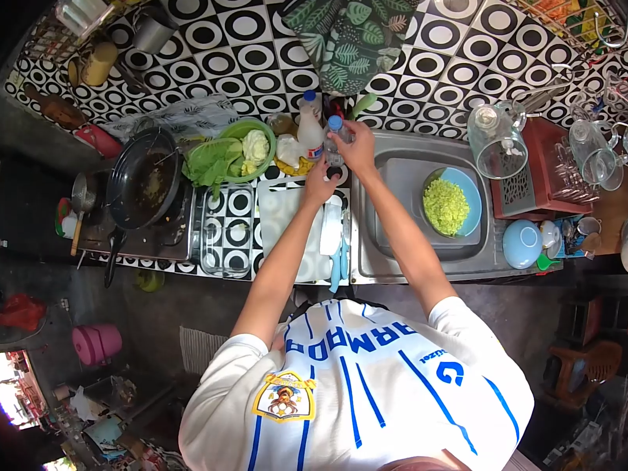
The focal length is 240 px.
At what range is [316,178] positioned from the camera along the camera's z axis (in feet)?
1.984

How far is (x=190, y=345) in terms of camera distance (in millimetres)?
1496

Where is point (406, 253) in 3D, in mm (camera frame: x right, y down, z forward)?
(171, 35, 426)

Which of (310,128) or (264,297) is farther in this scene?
(310,128)

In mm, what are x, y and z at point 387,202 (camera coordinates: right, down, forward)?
(146, -66, 461)

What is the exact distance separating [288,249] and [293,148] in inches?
12.40

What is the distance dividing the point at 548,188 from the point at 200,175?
39.02 inches

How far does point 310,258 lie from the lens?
2.393 feet

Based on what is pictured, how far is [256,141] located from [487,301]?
1.897 meters

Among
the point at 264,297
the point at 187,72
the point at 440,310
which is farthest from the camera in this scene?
the point at 187,72

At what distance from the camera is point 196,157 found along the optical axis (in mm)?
576

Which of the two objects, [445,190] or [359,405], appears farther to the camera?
[445,190]

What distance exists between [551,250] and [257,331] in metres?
1.121

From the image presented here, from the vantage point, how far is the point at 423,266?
0.399 m

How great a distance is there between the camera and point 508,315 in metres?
1.472

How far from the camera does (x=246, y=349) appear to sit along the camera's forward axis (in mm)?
285

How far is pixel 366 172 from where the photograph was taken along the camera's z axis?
490 mm

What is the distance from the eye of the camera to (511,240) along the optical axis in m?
0.653

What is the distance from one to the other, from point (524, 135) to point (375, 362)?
2.418ft

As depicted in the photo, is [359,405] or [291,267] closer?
[359,405]

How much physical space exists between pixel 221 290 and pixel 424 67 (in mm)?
1728

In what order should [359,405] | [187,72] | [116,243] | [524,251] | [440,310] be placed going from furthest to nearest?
[524,251]
[116,243]
[187,72]
[440,310]
[359,405]

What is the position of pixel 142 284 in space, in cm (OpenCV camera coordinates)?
(-119.5, 34.6, 134.2)
